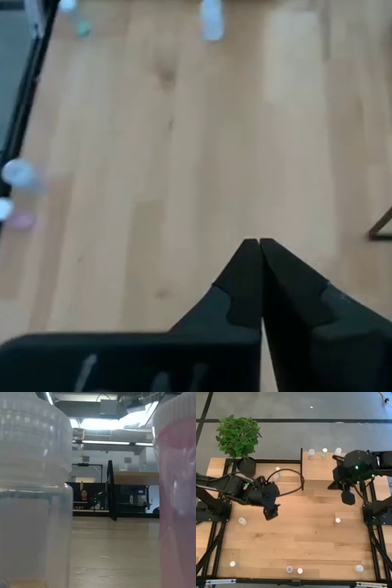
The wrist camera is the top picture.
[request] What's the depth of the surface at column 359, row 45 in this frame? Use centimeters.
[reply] 55
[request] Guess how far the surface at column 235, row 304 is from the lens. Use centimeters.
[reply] 7
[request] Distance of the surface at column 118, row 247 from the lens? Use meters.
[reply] 0.49
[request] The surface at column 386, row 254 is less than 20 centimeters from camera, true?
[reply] no
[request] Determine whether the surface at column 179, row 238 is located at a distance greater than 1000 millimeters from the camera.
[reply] no
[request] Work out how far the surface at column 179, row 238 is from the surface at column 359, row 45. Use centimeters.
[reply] 42
